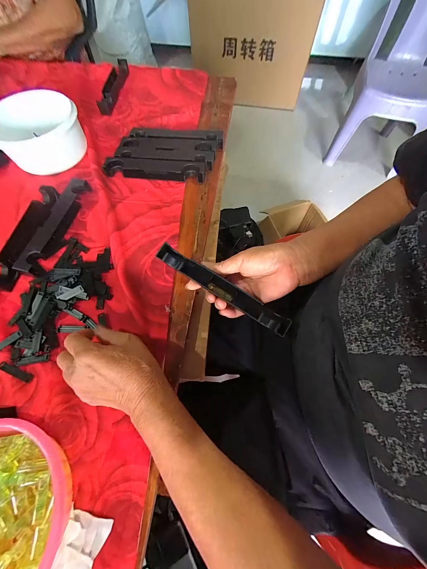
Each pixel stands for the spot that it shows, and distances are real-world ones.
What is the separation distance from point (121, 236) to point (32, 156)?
0.251 meters

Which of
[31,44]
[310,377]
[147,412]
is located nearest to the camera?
[147,412]

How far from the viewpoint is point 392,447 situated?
0.566ft

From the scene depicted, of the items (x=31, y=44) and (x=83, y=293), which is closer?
(x=83, y=293)

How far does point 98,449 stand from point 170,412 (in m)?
0.129

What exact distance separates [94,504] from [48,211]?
0.424m

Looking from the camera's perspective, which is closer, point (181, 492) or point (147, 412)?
point (181, 492)

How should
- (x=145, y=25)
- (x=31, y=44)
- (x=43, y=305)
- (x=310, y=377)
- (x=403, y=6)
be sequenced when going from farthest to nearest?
(x=145, y=25) → (x=403, y=6) → (x=31, y=44) → (x=43, y=305) → (x=310, y=377)

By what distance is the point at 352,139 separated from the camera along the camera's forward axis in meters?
1.091

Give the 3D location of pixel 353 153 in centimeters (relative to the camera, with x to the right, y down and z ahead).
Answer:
(71.0, -66.5, 115.3)

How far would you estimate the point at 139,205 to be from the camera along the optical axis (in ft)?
1.397

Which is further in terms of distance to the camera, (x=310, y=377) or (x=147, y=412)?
(x=310, y=377)

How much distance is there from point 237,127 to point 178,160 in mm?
931

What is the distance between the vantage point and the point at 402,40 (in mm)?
905

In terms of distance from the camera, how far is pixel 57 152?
446 millimetres

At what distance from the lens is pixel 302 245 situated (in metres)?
0.286

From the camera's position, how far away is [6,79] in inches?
22.83

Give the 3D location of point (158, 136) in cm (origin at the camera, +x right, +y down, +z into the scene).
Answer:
(-11.3, -30.5, 46.5)

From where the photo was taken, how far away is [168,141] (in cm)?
45.6

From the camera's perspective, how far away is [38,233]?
0.377 meters

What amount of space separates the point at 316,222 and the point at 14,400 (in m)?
0.906

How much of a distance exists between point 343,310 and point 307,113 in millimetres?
1435

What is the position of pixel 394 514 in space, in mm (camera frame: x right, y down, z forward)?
(138, 175, 172)
